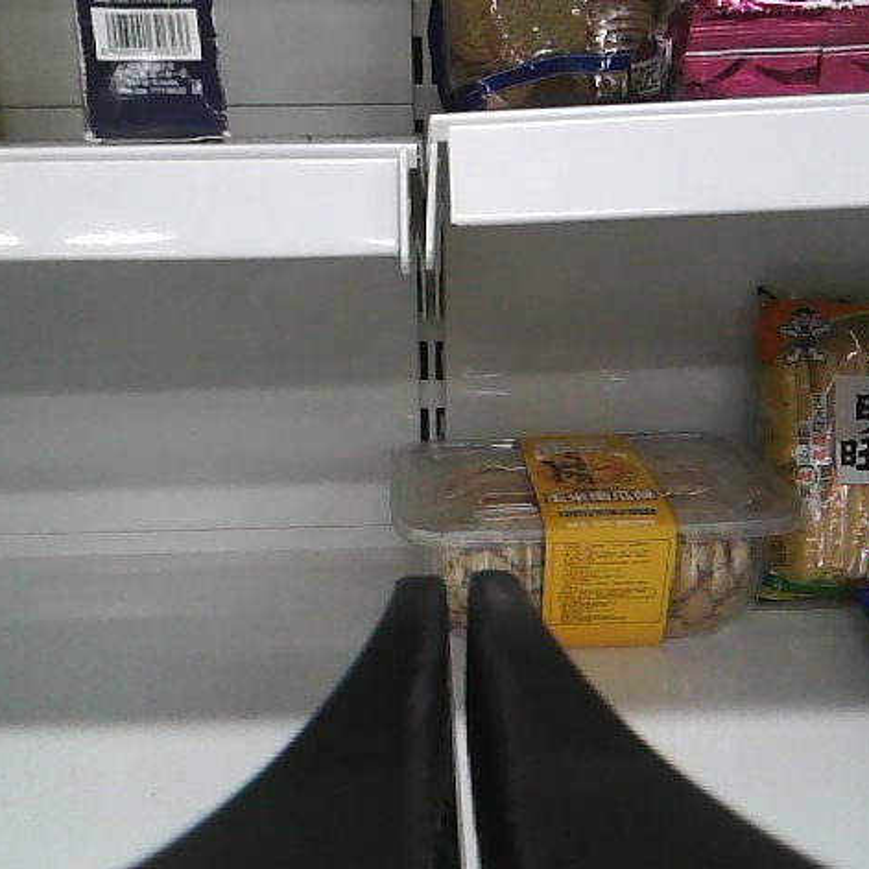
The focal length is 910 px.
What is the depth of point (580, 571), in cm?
51.5
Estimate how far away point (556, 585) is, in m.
0.519
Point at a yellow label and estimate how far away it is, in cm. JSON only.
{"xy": [609, 521], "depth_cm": 50.8}
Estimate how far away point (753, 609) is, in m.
0.590
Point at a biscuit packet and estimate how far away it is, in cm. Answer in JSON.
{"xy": [847, 368], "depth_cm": 59.2}
